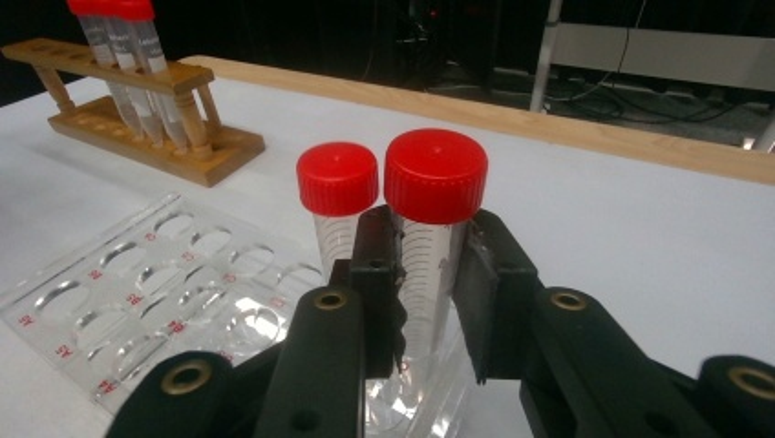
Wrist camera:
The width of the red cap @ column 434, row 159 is 0.016m.
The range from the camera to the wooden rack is 0.340m.
